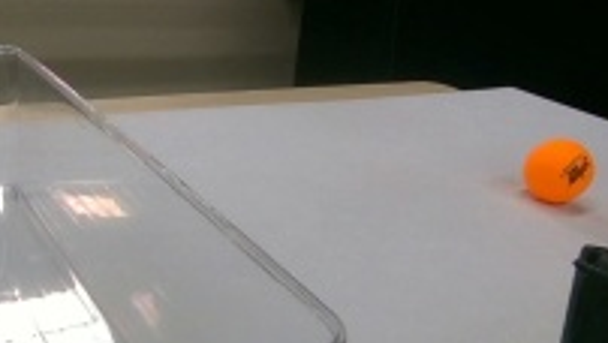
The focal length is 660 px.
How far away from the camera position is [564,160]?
1.437ft

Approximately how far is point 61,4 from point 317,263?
139.0 cm

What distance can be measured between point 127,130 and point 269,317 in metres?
0.32

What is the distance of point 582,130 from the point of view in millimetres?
637

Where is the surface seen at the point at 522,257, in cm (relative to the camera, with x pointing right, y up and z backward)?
(11.5, -4.7, -37.5)

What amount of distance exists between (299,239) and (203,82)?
5.100ft

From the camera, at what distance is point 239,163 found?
1.401 ft

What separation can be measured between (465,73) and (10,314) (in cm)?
128.5

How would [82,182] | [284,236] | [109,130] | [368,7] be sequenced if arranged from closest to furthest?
[109,130], [82,182], [284,236], [368,7]

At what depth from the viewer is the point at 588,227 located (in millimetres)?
431

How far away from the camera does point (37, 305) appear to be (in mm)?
247

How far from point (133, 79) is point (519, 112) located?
48.85 inches

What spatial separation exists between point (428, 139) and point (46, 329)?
1.225 feet

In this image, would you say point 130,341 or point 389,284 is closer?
point 130,341

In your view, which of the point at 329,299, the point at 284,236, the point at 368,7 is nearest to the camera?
the point at 329,299

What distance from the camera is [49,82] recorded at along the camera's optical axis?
26.5 cm

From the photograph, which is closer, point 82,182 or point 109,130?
point 109,130

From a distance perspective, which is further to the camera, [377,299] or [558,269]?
[558,269]

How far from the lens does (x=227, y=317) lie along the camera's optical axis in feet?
0.56

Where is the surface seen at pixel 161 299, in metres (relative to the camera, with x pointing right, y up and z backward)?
(-0.045, -0.041, -0.202)

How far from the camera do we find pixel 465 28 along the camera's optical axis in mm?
1421

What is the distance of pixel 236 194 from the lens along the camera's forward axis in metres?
0.38

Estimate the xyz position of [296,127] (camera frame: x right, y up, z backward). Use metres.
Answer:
(-0.008, 0.033, -0.516)
